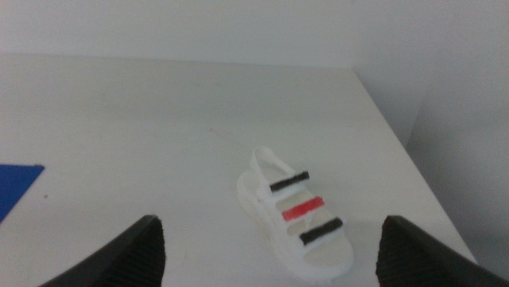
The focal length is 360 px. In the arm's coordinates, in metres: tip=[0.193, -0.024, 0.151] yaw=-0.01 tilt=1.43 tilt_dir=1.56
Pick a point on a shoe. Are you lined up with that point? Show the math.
Shoe: pixel (296, 214)
Spot straight below the gripper: below the picture
Gap right in the picture ≈ 0.027 m
Gap up in the picture ≈ 0.133 m
Picture right, in the arm's axes = (cos(yaw), sin(yaw)) = (cos(-0.01), sin(-0.01)) = (1.000, -0.010)
Picture up, in the arm's axes = (-sin(yaw), cos(yaw)) = (0.010, 1.000)
Move = gap right × picture right + gap up × picture up = 0.027 × (1.000, -0.010) + 0.133 × (0.010, 1.000) = (0.028, 0.133) m
Target = tip + move = (0.193, -0.024) + (0.028, 0.133) = (0.221, 0.109) m
Distance to move = √(0.028² + 0.133²) = 0.136 m
Lined up (within 0.02 m)? 0.136 ≥ 0.02, so no
